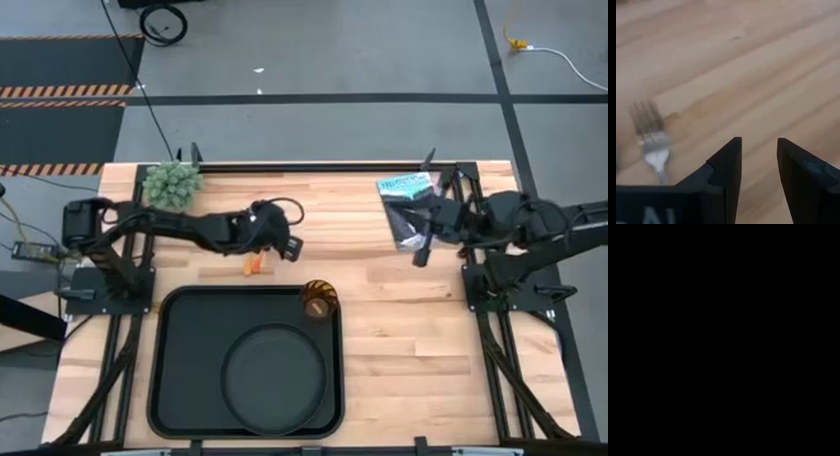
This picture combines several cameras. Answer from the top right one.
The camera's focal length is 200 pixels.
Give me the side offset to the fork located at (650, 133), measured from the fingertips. 9.1 cm to the left
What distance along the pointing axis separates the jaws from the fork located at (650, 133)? 6.1 cm
